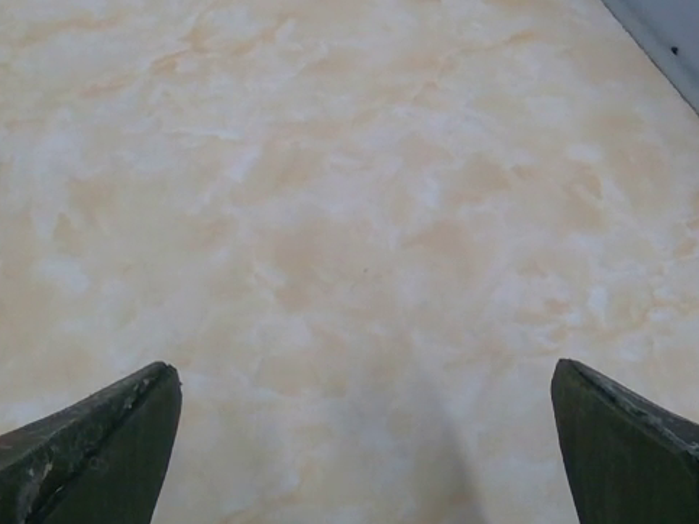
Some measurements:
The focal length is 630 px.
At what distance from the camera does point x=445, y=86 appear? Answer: About 311 mm from the camera.
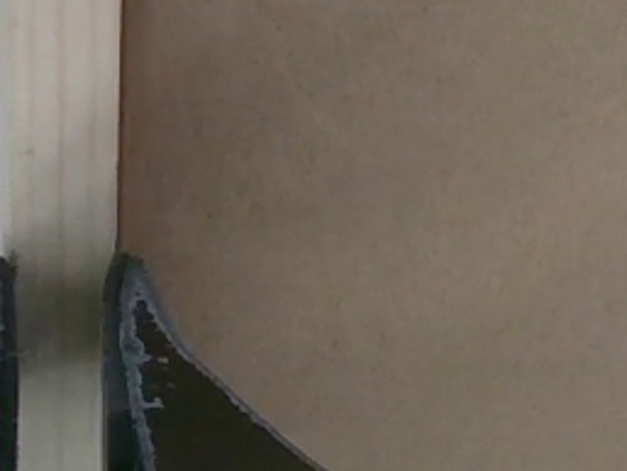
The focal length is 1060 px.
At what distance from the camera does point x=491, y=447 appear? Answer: About 208 mm from the camera.
